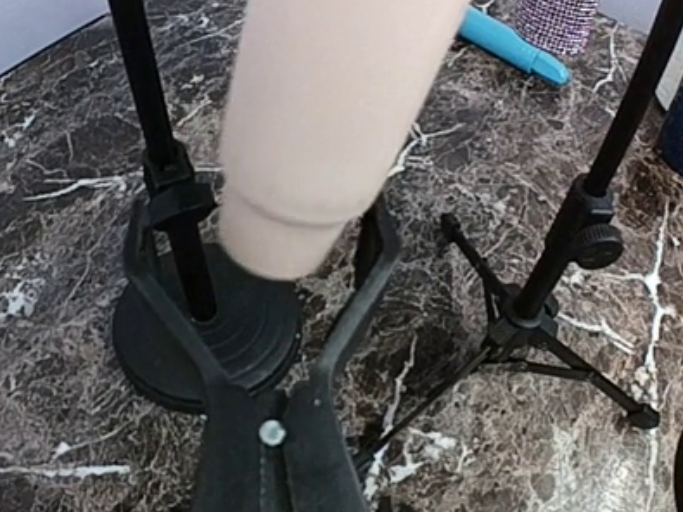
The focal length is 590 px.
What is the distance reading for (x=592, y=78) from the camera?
22.53 inches

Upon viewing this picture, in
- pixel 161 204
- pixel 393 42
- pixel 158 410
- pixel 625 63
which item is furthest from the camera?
pixel 625 63

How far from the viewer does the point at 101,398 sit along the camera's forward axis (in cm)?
31.7

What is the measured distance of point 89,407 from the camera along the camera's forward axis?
312 millimetres

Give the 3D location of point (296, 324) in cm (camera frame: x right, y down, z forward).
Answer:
(-2.6, 4.0, 34.9)

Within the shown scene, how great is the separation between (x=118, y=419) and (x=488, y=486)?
0.690ft

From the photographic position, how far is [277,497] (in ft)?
0.28

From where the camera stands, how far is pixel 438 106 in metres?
0.51

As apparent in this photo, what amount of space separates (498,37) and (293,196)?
529mm

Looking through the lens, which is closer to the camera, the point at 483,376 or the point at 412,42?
the point at 412,42

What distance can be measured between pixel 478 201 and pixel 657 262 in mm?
153

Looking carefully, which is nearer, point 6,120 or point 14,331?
point 14,331

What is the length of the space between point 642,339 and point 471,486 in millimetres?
167

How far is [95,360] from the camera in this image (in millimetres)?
332

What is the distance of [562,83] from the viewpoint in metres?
0.55

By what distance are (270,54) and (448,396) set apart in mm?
288

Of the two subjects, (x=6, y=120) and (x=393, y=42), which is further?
(x=6, y=120)

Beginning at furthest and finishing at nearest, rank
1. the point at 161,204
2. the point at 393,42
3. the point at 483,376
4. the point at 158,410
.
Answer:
the point at 483,376 > the point at 158,410 > the point at 161,204 > the point at 393,42

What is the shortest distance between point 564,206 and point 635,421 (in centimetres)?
18.1

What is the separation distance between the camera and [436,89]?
53.0cm

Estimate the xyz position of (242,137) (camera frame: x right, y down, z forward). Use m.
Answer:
(-0.017, -0.020, 0.100)

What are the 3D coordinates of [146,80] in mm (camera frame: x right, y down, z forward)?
(-70, -64, 201)

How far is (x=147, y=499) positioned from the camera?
0.28 m
